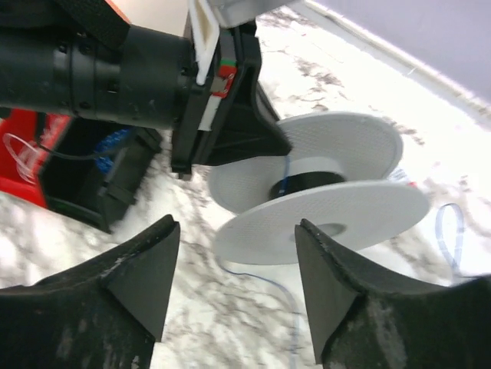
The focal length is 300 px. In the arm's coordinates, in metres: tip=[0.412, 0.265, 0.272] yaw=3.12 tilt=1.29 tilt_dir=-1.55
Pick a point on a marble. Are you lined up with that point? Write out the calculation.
Marble: pixel (229, 320)
Where the gripper would land if lowered straight down: (277, 284)
Offset right in the image ≈ -0.063 m
Offset up in the image ≈ -0.042 m
Image right, in the arm's axes = (cos(yaw), sin(yaw)) = (cos(3.12), sin(3.12)) = (-1.000, 0.022)
Image up, in the arm's axes = (-sin(yaw), cos(yaw)) = (-0.022, -1.000)
Move = offset right × image right + offset up × image up = -0.063 × (-1.000, 0.022) + (-0.042) × (-0.022, -1.000) = (0.064, 0.041) m
Goal = tip + move = (0.412, 0.265) + (0.064, 0.041) = (0.476, 0.306) m
Length of the move = √(0.064² + 0.041²) = 0.076 m
Lined up (within 0.02 m)? 0.076 ≥ 0.02, so no
